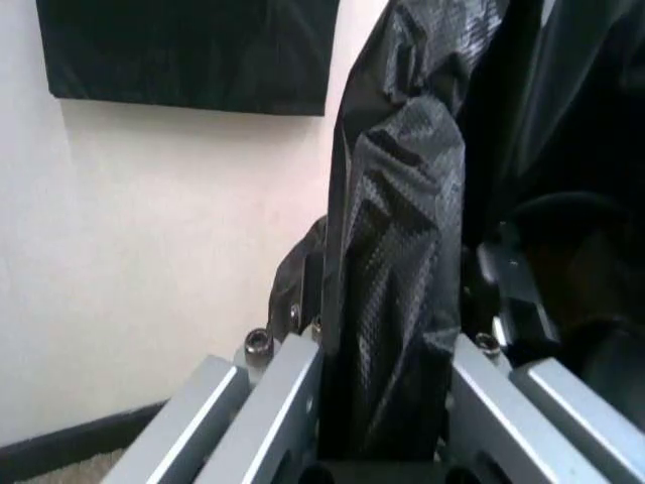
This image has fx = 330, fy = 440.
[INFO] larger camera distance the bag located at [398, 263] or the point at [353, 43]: point at [353, 43]
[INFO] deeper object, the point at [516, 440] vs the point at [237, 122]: point at [237, 122]
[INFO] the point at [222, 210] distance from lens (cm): 45.9
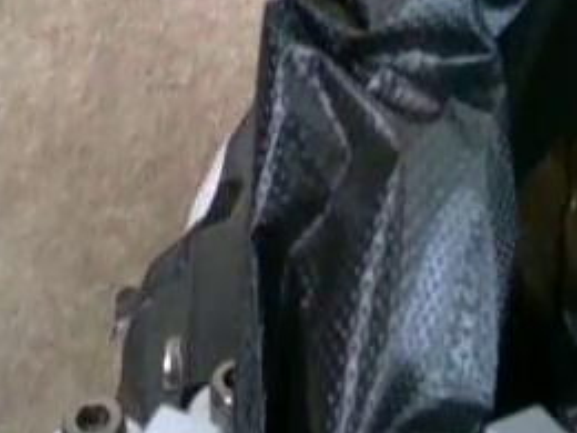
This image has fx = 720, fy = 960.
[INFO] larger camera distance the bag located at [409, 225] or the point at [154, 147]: point at [154, 147]
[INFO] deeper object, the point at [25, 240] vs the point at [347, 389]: point at [25, 240]
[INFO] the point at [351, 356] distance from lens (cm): 8.4
